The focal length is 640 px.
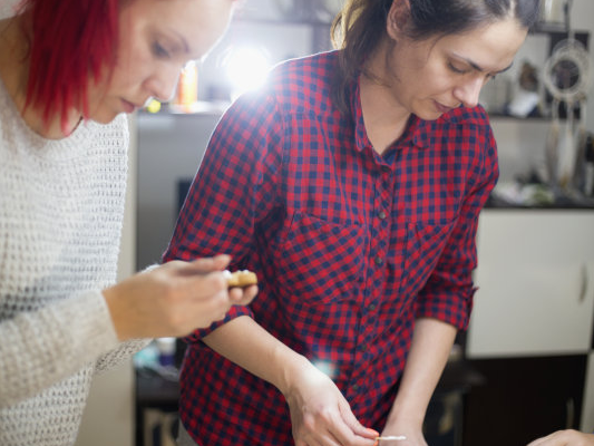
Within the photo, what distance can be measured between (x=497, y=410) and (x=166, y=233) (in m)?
1.67

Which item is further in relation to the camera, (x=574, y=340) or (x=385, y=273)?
(x=574, y=340)

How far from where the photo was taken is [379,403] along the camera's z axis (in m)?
1.27

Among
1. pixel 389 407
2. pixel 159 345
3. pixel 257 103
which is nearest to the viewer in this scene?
pixel 257 103

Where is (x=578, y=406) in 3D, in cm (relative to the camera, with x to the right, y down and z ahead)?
(126, 82, 288)

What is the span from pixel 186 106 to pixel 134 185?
1.43 feet

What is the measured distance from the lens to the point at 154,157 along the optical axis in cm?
294

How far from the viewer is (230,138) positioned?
1054mm

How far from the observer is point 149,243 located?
2954 millimetres

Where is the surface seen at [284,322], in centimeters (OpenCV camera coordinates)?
(-2, 18, 116)

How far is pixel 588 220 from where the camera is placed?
2706 mm

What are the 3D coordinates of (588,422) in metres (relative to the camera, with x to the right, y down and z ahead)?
(1.31, 0.89, 2.90)

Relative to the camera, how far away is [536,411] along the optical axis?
2830 mm

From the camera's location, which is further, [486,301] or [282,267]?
[486,301]

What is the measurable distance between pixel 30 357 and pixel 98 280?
0.93 ft

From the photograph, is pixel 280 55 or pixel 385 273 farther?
pixel 280 55

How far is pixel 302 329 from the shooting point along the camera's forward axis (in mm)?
1135

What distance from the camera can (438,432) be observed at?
7.99 ft

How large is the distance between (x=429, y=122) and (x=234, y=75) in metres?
1.63

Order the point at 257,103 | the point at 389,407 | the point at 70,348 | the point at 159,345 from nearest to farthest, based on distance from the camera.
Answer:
the point at 70,348, the point at 257,103, the point at 389,407, the point at 159,345

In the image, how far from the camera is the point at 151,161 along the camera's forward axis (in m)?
2.94

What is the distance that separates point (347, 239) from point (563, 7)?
7.51 ft

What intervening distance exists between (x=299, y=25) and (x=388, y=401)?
1818mm
